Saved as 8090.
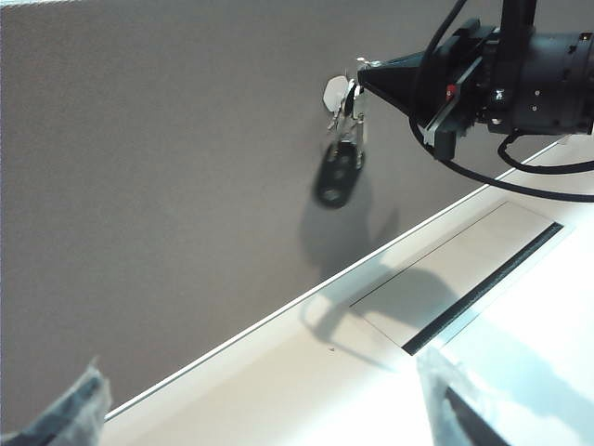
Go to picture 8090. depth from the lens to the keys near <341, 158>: 425mm
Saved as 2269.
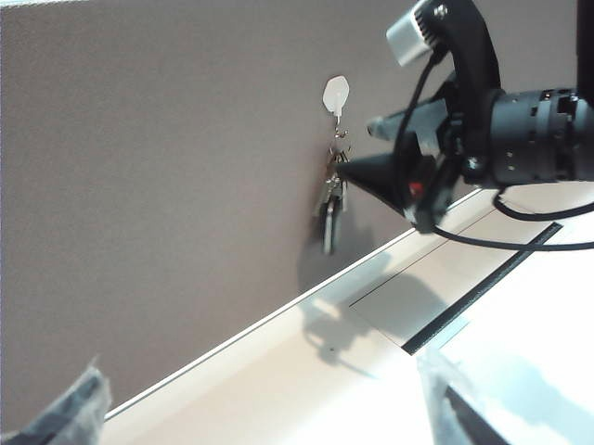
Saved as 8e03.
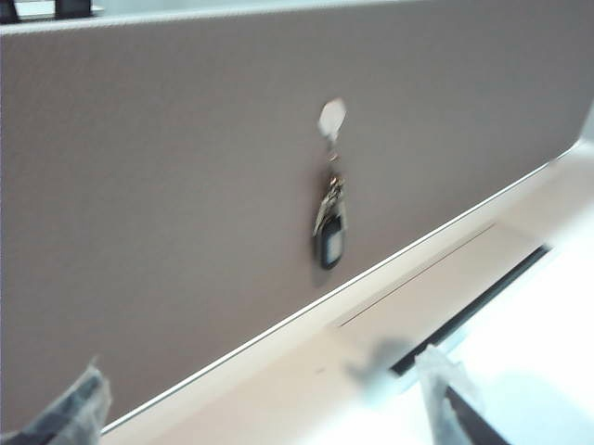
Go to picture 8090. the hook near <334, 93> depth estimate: 376mm
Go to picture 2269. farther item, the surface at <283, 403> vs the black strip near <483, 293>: the black strip near <483, 293>
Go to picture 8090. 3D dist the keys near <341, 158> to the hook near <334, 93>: 71mm
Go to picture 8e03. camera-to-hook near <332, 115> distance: 389mm
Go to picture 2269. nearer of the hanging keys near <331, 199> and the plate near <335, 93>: the plate
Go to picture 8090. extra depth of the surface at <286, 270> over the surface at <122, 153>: 173mm
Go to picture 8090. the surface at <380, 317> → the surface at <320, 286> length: 80mm
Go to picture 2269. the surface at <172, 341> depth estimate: 388mm
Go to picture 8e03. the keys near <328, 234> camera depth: 458mm
